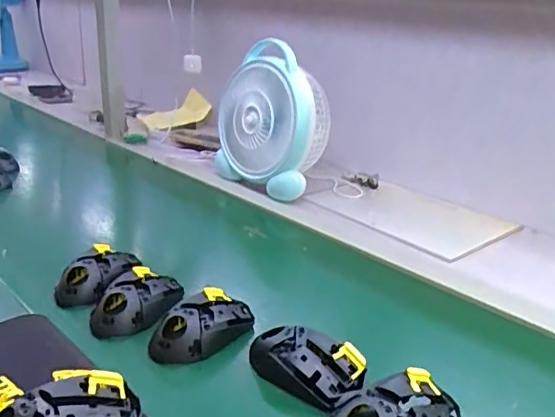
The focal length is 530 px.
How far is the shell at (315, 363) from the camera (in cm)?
50.2
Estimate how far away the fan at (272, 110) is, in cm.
95.4
